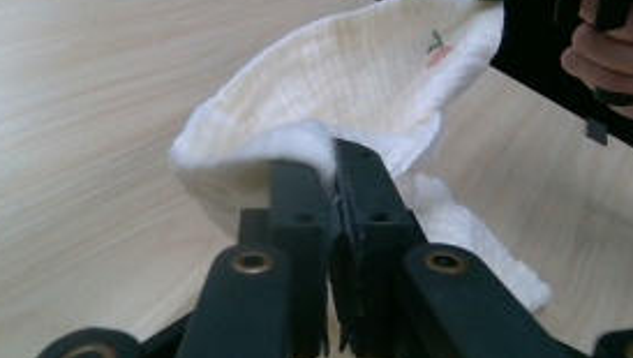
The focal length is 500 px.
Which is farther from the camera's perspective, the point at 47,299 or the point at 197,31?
the point at 197,31

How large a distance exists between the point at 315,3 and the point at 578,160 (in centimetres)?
30.4

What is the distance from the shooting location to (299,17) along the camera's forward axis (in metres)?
0.502

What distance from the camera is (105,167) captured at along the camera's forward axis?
27.1cm

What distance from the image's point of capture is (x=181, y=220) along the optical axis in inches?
10.38

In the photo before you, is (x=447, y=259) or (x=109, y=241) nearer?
(x=447, y=259)

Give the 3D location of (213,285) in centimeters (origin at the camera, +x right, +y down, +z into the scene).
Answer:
(-1.3, 1.4, 6.4)

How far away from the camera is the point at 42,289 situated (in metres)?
0.210

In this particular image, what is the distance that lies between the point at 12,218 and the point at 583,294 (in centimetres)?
33.4

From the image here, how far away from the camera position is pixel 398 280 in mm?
73

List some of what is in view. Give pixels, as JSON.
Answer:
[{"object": "fabric", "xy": [338, 91]}]

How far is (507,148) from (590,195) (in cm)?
7.4

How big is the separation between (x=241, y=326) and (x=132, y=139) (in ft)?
0.856

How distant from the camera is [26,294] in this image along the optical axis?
0.206 m

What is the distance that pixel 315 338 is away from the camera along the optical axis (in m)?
0.076

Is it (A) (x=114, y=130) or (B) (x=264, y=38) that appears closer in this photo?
(A) (x=114, y=130)

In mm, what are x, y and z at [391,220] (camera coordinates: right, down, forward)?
(11, 6, 77)

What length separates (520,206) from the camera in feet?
1.260
